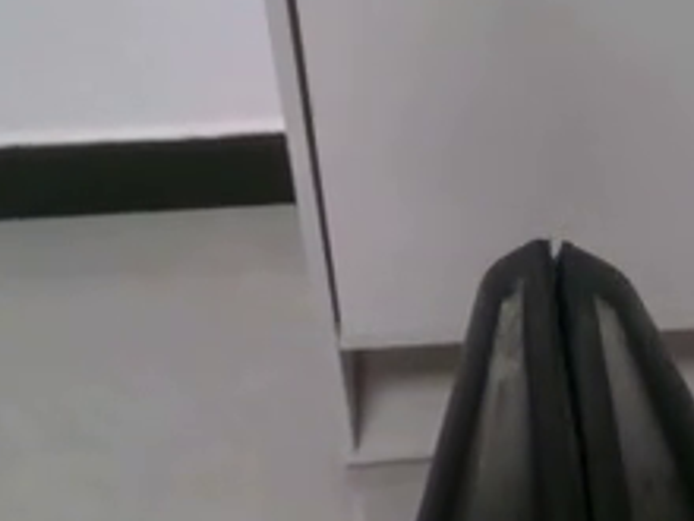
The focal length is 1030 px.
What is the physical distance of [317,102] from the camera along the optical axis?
0.445m

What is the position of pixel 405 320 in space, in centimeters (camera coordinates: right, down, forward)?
(3.0, 3.3, 55.0)

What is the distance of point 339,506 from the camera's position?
65.5 centimetres

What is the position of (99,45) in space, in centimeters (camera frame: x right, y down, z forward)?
(-16.9, -14.5, 73.3)

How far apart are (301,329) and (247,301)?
48 millimetres

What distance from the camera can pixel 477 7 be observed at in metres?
0.414

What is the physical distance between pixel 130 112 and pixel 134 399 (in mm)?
210

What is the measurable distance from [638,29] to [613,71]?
2.1cm

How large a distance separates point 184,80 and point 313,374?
0.750ft

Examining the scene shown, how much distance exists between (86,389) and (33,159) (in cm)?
18.4

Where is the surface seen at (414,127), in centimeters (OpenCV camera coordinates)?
(2.9, -5.8, 45.6)

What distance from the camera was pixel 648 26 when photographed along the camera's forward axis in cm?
42.1

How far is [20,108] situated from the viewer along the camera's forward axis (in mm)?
769

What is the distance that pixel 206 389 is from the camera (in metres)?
0.718

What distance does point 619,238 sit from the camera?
508mm

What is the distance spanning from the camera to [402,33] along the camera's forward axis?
0.421 m

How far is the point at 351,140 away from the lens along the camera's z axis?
0.461 metres

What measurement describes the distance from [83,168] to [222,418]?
0.227 m
